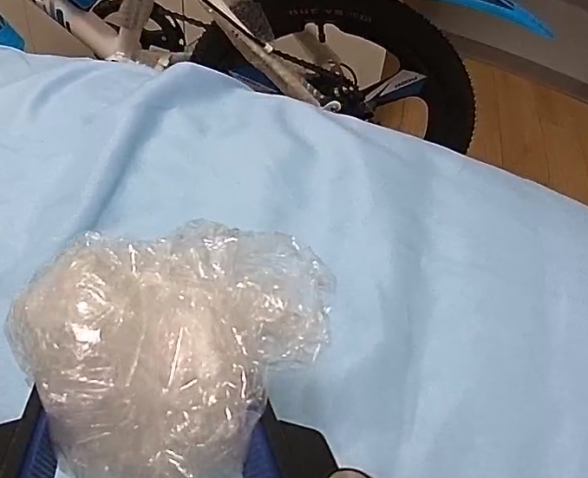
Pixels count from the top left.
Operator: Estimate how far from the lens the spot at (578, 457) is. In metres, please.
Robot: I'd estimate 0.202 metres.
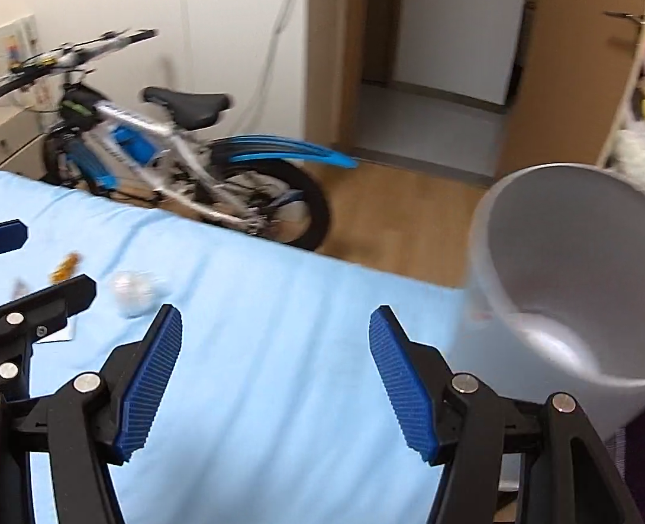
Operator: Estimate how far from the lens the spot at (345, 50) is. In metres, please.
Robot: I'd estimate 1.369 metres.
